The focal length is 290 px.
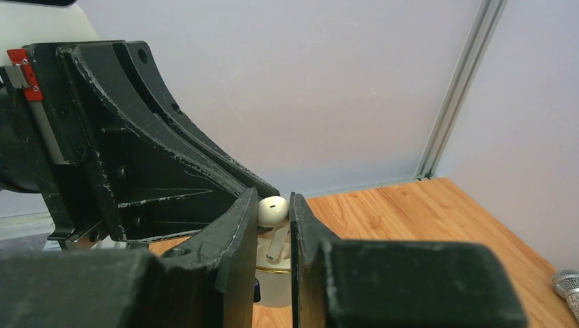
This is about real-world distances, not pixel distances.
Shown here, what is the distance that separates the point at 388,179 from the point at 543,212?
320 millimetres

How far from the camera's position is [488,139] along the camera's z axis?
0.631m

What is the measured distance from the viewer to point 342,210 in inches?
24.59

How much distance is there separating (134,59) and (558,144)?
661 millimetres

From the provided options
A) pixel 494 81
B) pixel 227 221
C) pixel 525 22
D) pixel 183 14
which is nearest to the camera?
pixel 227 221

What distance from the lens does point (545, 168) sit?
1.743 feet

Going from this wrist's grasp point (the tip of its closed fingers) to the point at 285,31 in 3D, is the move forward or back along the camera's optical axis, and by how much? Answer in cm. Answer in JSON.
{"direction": "forward", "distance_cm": 35.7}

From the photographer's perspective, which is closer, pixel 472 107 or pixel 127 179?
pixel 127 179

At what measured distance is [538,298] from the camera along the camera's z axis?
476mm

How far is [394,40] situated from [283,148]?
307mm

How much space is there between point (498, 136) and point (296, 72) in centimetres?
44.5

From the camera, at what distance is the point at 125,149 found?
147mm

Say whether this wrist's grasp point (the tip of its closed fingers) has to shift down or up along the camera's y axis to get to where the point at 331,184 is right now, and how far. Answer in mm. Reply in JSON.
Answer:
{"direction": "down", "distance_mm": 36}

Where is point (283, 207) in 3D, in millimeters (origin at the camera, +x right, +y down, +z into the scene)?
(-1, 18, 117)

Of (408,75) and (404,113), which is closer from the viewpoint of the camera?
(408,75)

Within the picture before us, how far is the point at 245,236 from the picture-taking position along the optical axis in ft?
0.290

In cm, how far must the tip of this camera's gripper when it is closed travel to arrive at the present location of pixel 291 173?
52.4

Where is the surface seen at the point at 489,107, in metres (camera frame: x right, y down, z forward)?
(0.433, -0.117, 0.620)

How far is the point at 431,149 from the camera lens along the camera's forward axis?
757 mm

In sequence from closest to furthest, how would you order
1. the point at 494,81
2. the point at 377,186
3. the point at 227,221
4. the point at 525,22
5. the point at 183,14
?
the point at 227,221, the point at 183,14, the point at 525,22, the point at 494,81, the point at 377,186

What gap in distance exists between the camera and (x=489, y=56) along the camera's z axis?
60.5 centimetres

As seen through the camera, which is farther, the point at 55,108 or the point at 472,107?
the point at 472,107

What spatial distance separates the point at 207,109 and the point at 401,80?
0.409 metres

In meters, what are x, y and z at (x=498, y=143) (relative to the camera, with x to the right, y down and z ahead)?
(0.446, -0.039, 0.612)

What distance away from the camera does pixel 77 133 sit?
12.8cm

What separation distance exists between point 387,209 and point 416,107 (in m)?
0.246

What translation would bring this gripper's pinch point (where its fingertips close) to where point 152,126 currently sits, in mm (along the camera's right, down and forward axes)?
(-58, -35, -10)
